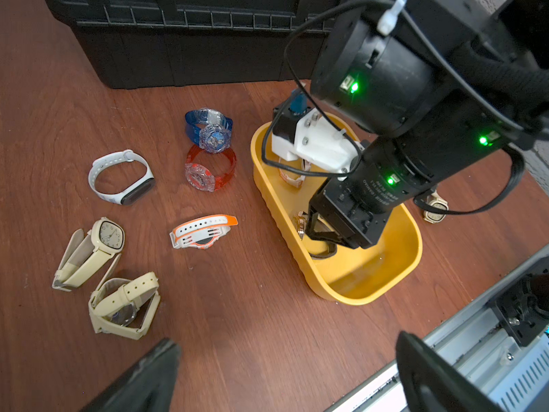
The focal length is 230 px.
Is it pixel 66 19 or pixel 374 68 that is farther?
pixel 66 19

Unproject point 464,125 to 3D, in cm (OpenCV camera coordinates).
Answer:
(11.5, -4.5, 13.1)

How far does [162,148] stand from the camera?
1.099ft

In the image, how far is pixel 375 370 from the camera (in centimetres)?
27.2

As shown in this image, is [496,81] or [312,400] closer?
[496,81]

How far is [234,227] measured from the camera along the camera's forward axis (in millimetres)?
309

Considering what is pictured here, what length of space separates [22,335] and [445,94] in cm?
39.6

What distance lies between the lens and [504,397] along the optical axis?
0.930 ft

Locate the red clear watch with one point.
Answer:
(208, 173)

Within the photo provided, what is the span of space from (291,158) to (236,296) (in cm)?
16.4

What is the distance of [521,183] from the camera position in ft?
1.54

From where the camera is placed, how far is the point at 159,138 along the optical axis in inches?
13.42

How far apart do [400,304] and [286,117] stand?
28.2 cm

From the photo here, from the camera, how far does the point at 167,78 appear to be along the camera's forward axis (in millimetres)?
369

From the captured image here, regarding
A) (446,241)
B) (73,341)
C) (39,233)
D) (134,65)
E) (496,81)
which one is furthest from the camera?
(446,241)

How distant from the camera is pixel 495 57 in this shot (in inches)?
4.50

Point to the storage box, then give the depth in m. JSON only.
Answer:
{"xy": [276, 214], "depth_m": 0.293}

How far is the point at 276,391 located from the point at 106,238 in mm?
237

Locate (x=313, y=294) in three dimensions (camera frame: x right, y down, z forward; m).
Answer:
(0.052, 0.108, 0.295)
